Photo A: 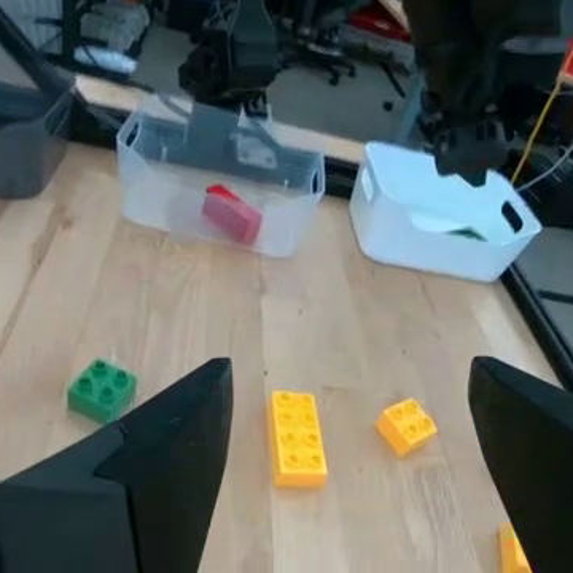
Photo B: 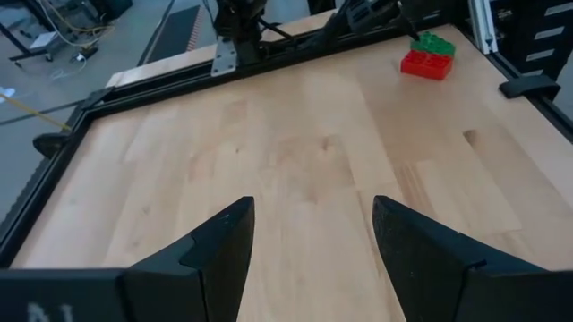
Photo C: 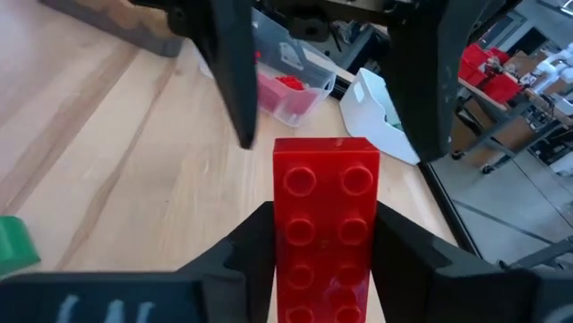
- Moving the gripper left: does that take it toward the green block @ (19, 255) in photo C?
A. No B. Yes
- B
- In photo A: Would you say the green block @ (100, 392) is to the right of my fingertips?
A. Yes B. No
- B
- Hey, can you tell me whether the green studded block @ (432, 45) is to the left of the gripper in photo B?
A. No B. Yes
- A
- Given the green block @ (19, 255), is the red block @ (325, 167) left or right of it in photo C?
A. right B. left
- A
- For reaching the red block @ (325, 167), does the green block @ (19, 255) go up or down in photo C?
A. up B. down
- A
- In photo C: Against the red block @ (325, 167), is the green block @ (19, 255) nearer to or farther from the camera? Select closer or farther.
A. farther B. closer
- A
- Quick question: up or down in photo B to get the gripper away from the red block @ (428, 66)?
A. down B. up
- A
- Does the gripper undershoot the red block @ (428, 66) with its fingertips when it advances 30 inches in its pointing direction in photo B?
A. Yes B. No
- B
